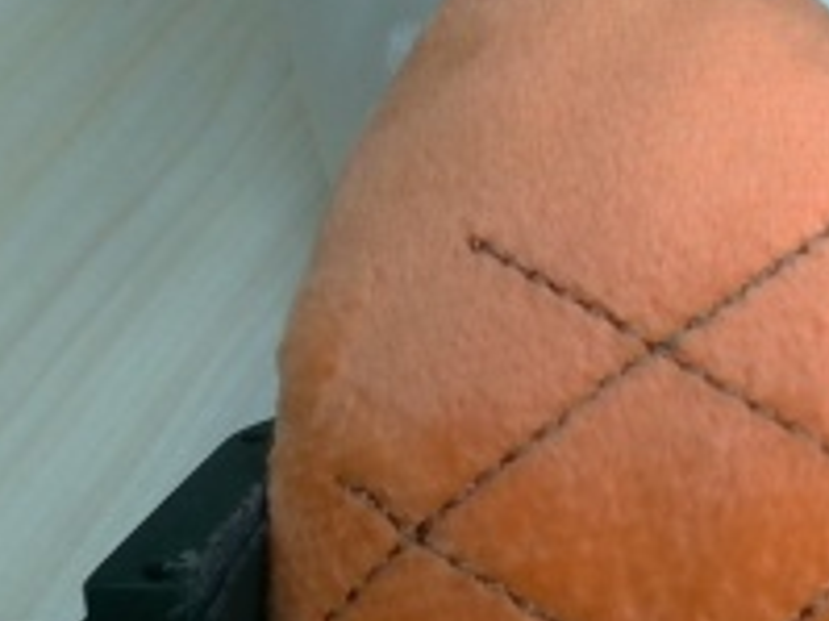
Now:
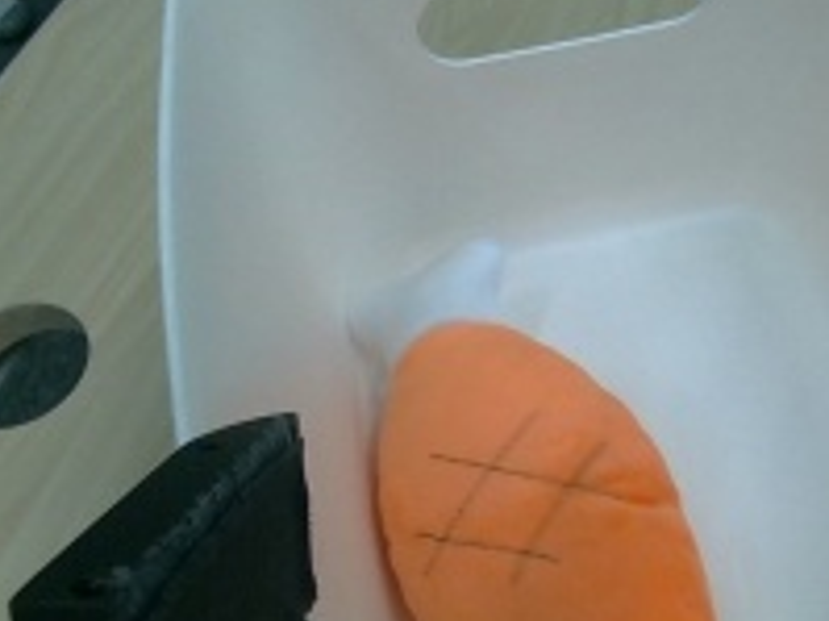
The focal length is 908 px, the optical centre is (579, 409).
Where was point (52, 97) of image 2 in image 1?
out of view
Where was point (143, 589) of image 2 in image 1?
on the gripper
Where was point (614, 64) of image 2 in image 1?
out of view
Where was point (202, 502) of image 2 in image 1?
on the gripper
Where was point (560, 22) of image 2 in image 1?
out of view
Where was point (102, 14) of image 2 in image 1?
out of view
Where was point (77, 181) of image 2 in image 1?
out of view
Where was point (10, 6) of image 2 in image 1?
out of view
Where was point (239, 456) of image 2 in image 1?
on the gripper
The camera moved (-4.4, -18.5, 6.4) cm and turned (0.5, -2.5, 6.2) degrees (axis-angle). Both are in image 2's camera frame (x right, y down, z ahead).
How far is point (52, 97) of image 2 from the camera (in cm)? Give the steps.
In image 1: out of view, so can't triangulate
Depth ≈ 35.7 cm
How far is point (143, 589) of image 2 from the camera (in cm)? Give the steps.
In image 1: it moves with the camera, so can't triangulate
Depth ≈ 6.6 cm
